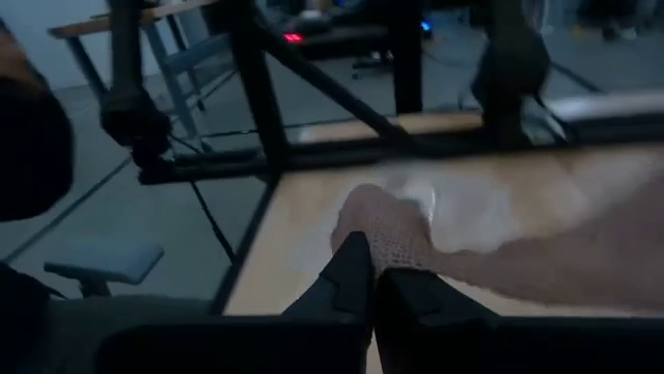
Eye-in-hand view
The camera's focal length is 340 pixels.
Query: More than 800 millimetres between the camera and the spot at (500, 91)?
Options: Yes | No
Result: No
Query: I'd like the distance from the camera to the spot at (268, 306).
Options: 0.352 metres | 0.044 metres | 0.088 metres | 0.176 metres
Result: 0.352 metres
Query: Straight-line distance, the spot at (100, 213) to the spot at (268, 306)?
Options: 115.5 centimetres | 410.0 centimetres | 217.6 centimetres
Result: 217.6 centimetres
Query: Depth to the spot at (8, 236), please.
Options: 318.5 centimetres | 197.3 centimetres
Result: 197.3 centimetres
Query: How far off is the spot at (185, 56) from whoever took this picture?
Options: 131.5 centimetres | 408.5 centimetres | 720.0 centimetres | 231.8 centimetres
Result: 231.8 centimetres
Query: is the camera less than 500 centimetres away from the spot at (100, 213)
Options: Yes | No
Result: Yes
